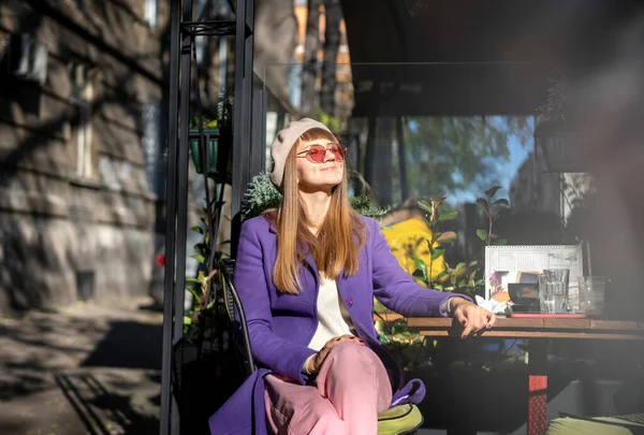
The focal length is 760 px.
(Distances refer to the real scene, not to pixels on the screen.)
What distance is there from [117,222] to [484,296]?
11765 millimetres

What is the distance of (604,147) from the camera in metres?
4.42

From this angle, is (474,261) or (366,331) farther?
(474,261)

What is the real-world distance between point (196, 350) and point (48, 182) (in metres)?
9.16

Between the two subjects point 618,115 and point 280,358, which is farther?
point 618,115

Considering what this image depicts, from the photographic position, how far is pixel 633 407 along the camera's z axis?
412 cm

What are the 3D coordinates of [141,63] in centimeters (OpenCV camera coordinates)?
(-377, -320, 1588)

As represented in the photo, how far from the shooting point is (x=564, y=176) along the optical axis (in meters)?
4.43

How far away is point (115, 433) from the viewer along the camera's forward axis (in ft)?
17.6

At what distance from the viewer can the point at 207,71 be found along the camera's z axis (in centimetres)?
1623

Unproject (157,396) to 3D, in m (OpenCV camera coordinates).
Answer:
(-1.46, 1.59, 6.75)

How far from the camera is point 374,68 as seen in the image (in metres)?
4.94

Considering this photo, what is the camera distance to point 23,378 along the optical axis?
24.9ft

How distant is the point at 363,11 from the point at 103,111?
9.10m

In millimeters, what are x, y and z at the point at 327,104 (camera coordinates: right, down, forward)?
(38, -718, 4859)

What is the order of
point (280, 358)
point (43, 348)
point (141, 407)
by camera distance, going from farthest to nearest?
1. point (43, 348)
2. point (141, 407)
3. point (280, 358)

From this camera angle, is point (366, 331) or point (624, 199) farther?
point (624, 199)

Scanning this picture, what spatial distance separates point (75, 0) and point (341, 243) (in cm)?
1217

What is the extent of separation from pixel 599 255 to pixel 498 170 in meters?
0.79

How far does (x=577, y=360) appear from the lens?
432 centimetres

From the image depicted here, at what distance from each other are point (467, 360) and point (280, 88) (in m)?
2.01

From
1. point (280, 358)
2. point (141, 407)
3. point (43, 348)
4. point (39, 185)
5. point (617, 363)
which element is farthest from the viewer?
point (39, 185)

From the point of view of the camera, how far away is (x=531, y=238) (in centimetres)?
435
